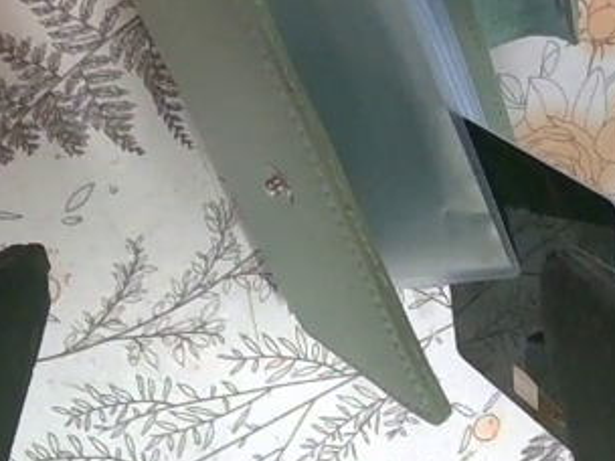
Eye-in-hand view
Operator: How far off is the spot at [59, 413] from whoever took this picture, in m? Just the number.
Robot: 0.229
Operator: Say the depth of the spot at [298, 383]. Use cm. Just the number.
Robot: 25.2
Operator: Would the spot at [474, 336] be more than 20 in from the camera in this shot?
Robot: No
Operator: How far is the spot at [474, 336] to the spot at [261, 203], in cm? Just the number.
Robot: 6.5
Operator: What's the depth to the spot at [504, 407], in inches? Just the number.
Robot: 11.0
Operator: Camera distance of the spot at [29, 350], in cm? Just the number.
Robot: 14.5
